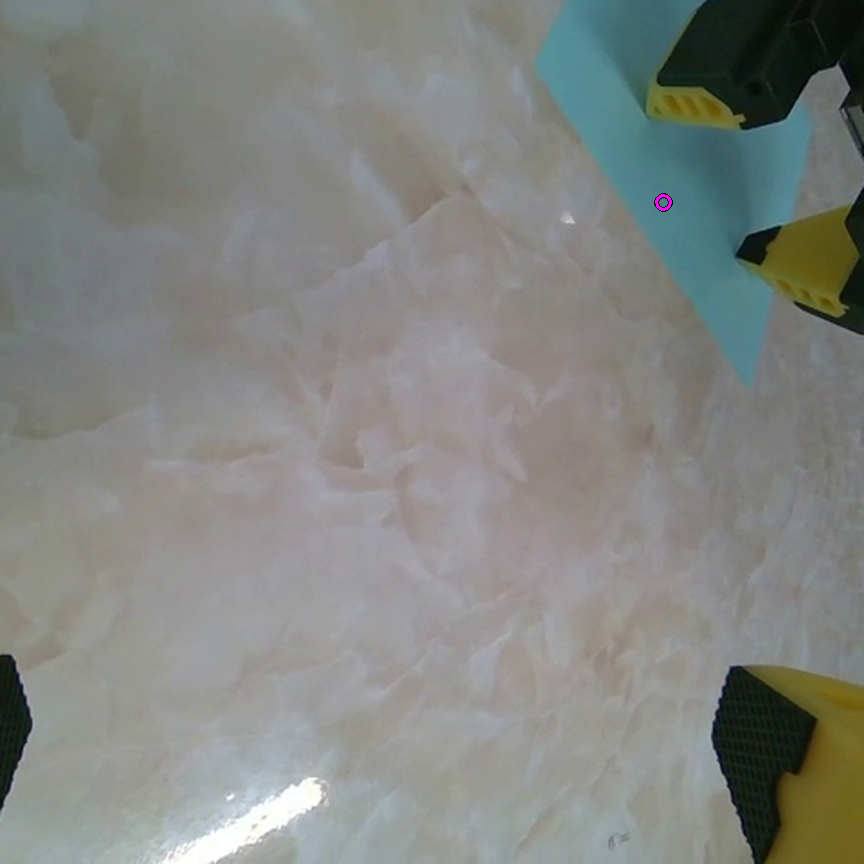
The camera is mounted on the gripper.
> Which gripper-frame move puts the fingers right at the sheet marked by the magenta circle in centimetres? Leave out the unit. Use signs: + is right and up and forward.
[12.7, 3.0, 25.0]
